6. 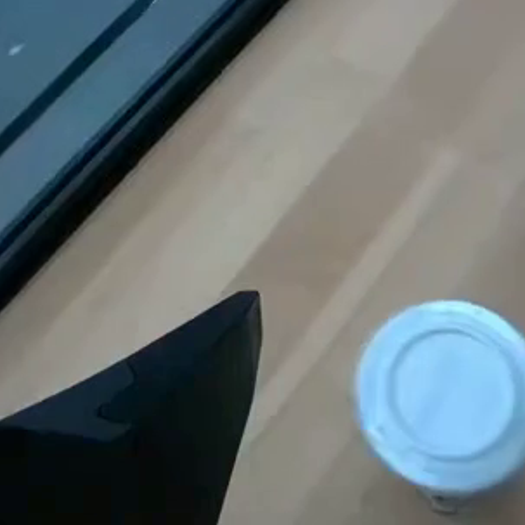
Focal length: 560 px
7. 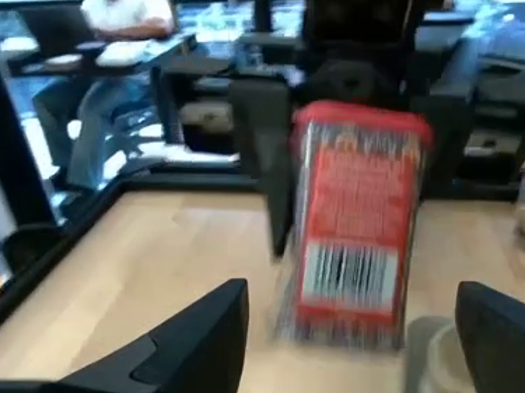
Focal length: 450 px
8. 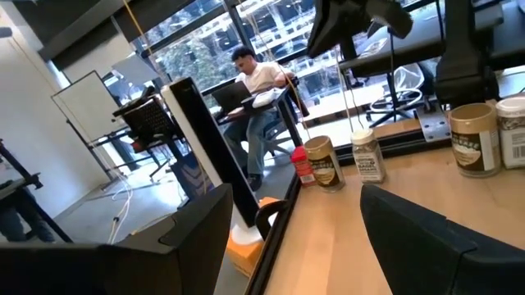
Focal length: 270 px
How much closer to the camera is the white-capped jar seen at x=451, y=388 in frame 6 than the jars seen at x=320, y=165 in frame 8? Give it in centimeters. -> 41.0 centimeters.
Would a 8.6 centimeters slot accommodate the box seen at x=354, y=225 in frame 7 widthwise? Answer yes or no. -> Yes.
